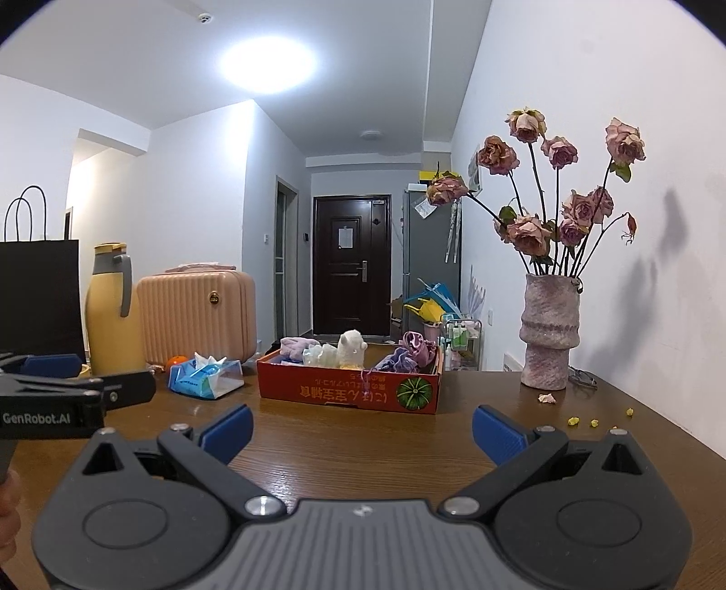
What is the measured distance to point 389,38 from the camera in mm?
1785

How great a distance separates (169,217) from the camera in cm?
285.7

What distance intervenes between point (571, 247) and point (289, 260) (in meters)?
3.957

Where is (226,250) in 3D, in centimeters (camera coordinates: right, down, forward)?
(-125.8, -70.3, 285.3)

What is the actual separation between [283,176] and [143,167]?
170.9 centimetres

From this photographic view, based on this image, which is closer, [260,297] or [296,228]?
[260,297]

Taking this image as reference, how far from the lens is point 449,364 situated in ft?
7.370

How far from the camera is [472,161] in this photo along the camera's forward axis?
226.0 cm

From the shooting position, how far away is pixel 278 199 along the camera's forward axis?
3913 mm

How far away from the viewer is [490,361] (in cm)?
192.6

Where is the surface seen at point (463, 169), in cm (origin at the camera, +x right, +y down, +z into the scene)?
(90.4, -142.5, 273.2)

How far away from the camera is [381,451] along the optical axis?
42.5cm

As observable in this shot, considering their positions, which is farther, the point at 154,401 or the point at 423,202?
the point at 423,202

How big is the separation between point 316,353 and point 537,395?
44.1cm

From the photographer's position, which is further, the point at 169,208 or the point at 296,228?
the point at 296,228

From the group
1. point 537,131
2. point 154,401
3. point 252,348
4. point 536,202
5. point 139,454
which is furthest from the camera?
point 536,202

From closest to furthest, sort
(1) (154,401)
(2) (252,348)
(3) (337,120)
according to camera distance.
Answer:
1. (1) (154,401)
2. (2) (252,348)
3. (3) (337,120)

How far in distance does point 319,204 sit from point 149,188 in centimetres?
260.4

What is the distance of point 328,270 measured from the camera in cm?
496.8

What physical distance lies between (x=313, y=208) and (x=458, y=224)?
8.478 feet

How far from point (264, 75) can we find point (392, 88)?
1.169 m

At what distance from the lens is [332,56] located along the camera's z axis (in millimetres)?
2034

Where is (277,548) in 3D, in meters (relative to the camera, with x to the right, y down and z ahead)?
(-0.013, 0.034, 0.043)
